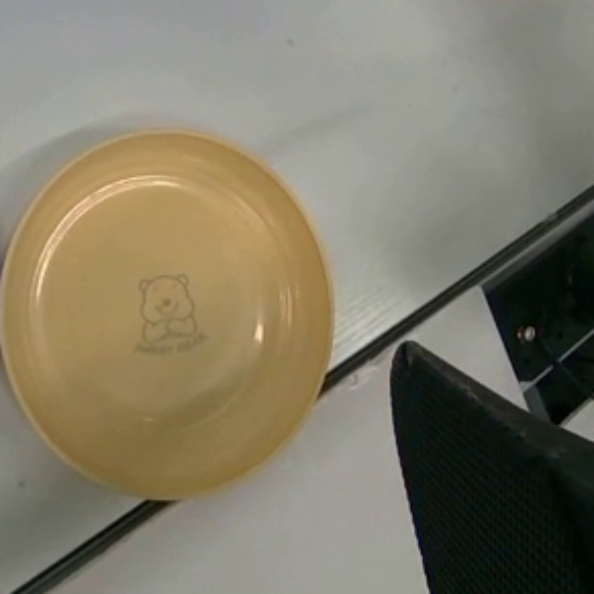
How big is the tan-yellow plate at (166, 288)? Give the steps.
Physical size ≈ 20.0 cm
Opposite edges: (166, 133), (166, 499)
Size in the image = 499 − 133 = 366 px
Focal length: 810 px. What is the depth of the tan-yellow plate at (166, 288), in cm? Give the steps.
Depth = focal length × physical size ÷ size in the image = 810 × 20.0 ÷ 366 = 44.3 cm
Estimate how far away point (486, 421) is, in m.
0.10
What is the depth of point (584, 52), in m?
0.64
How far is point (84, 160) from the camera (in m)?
0.43
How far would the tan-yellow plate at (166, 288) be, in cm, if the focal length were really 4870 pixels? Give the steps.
Depth = focal length × physical size ÷ size in the image = 4870 × 20.0 ÷ 366 = 266.1 cm
